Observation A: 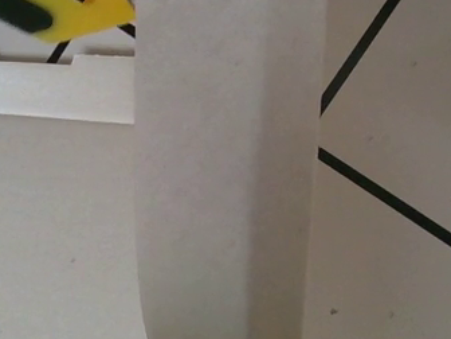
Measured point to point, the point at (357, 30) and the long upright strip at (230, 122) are 14.8 cm apart.
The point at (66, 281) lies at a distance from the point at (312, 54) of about 17.2 cm.
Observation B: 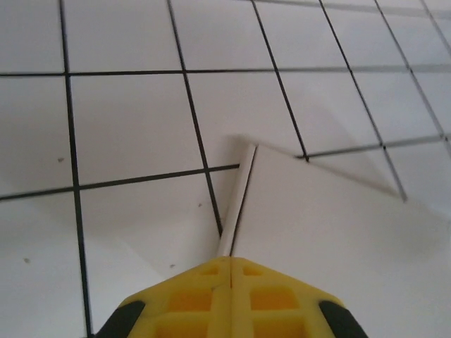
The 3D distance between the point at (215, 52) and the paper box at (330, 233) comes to 20.8 cm.
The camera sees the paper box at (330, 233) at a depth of 25.1 cm.
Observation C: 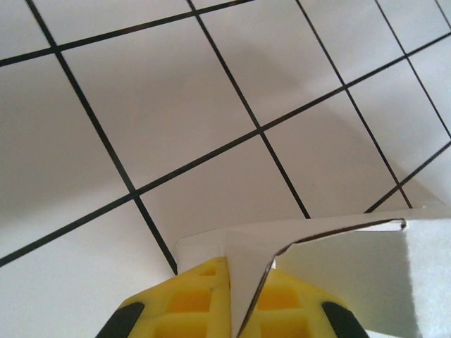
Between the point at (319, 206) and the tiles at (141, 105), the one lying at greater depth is the point at (319, 206).
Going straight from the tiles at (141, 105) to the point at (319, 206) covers 14.7 cm.
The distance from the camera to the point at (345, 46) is 25.6 cm.
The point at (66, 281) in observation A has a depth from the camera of 20.4 cm.
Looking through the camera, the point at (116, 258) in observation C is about 15.8 cm away.
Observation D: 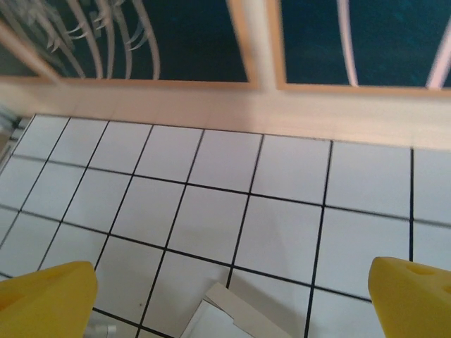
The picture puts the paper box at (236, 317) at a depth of 33.1 cm.
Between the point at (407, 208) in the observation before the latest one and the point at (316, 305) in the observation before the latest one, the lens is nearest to the point at (316, 305) in the observation before the latest one.
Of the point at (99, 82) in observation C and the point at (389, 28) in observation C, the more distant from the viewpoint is the point at (389, 28) in observation C.
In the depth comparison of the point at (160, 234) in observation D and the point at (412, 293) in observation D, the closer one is the point at (412, 293) in observation D.
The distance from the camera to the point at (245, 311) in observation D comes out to 33.1 cm.
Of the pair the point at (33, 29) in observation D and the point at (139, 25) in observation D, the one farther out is the point at (33, 29) in observation D.
